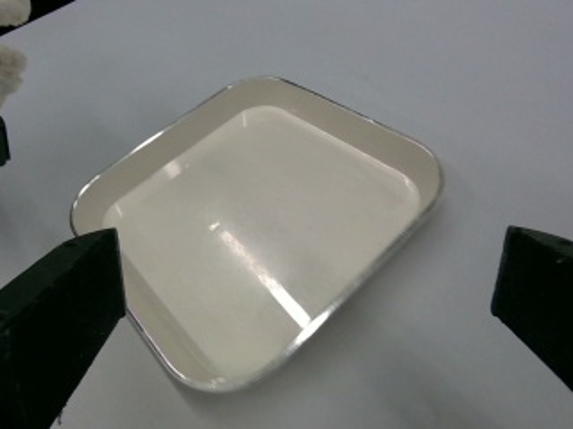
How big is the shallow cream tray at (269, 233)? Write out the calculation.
Physical size: about 15.4 cm
Edges: (130, 313), (385, 127)
Apparent size = sqrt((385 - 130)^2 + (313 - 127)^2) = 316 px
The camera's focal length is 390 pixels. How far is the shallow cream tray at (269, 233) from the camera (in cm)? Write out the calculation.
Distance = focal length * physical size / apparent size = 390 * 15.4 / 316 = 19.0 cm
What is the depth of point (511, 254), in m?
0.085
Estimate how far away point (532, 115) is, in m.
0.209
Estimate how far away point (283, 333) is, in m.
0.159
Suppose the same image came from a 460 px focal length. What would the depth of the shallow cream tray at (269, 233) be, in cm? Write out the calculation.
Distance = focal length * physical size / apparent size = 460 * 15.4 / 316 = 22.4 cm
